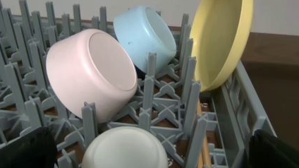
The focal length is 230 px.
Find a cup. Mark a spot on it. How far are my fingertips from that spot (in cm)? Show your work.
Where the fingertips would meet: pixel (150, 140), depth ≈ 9.5 cm
Cup: pixel (124, 157), depth ≈ 15.1 cm
Ahead = object depth − fingertip depth = 15.1 − 9.5 = 5.6 cm
Right of the fingertips ≈ -1.8 cm
Down from the fingertips ≈ 3.1 cm
Total distance = √(ahead² + right² + down²) = √(5.6² + (-1.8)² + 3.1²) = 6.6 cm
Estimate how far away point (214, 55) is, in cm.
35.0
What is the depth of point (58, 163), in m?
0.16
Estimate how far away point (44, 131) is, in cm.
9.0
